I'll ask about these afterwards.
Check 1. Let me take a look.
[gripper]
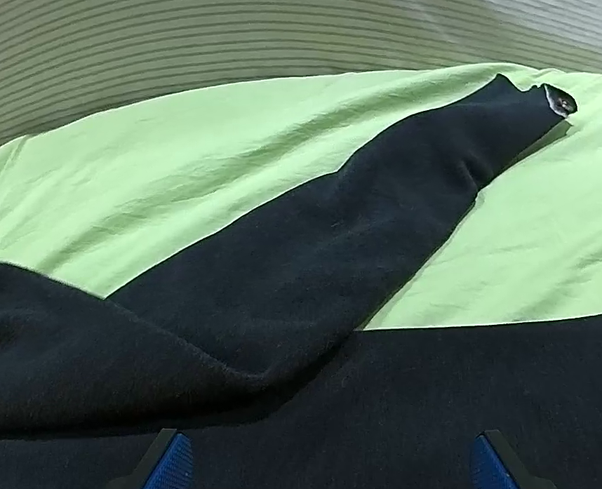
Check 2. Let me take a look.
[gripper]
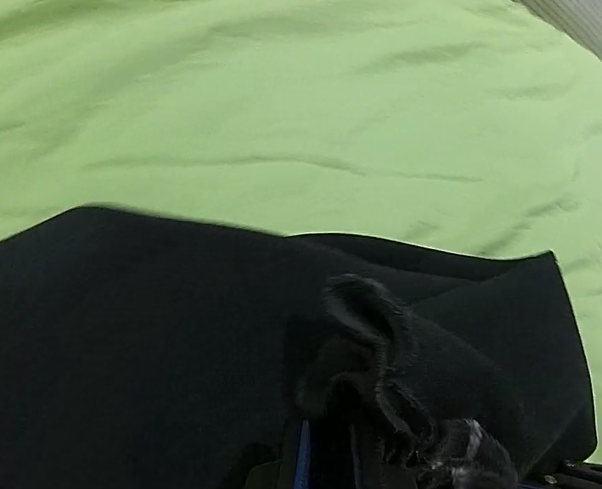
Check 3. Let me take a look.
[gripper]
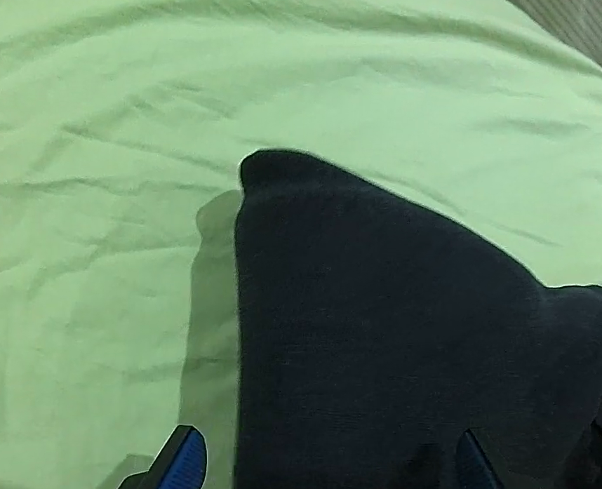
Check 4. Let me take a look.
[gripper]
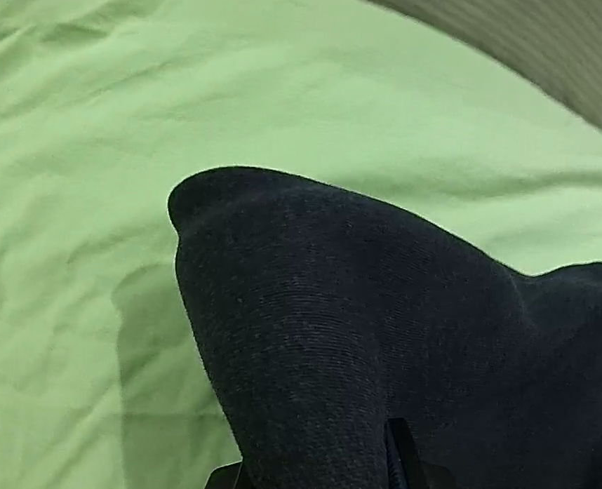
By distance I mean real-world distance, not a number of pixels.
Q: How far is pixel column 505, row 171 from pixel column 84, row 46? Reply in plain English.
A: Approximately 32.4 centimetres.
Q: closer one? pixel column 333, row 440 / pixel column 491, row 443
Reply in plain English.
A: Pretty sure it's pixel column 333, row 440.
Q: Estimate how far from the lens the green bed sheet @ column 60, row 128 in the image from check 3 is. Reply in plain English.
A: It's about 19.4 centimetres away.
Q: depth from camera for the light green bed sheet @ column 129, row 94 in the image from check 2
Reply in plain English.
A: I'd estimate 21.3 centimetres.
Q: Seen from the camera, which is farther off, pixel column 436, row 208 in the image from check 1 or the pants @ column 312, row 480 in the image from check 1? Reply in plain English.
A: I'd go with pixel column 436, row 208 in the image from check 1.
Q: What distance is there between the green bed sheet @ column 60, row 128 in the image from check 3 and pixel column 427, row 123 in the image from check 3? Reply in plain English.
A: Just about 23.0 centimetres.
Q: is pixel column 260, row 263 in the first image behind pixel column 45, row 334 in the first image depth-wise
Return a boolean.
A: True
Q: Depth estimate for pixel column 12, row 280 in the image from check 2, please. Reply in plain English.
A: It's 15.1 centimetres away.
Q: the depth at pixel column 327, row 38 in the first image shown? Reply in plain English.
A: Somewhere near 39.0 centimetres.
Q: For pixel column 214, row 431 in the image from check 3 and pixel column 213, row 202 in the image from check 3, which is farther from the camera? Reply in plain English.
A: Pixel column 213, row 202 in the image from check 3, by depth.
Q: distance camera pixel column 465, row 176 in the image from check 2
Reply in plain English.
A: 25.7 centimetres or so.
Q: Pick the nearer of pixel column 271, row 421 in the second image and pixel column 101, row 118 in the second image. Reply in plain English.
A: Pixel column 271, row 421 in the second image is nearer the lens.
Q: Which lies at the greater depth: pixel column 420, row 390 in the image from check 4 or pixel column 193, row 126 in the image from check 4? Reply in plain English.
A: Pixel column 193, row 126 in the image from check 4 lies farther out.
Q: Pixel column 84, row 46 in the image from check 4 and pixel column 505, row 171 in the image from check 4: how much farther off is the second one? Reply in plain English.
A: Depth difference is 6.3 centimetres.
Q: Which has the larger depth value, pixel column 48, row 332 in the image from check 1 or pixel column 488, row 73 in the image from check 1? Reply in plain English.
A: I think pixel column 488, row 73 in the image from check 1.
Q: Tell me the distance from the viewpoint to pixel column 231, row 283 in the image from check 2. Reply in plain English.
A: I'd say 17.2 centimetres.
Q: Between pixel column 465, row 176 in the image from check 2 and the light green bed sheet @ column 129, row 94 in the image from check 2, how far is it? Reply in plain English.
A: The distance is about 20.2 centimetres.
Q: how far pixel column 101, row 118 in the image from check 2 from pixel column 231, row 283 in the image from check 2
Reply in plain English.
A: Best guess: 11.8 centimetres.
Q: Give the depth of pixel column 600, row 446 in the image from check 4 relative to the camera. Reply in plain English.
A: Around 14.5 centimetres.
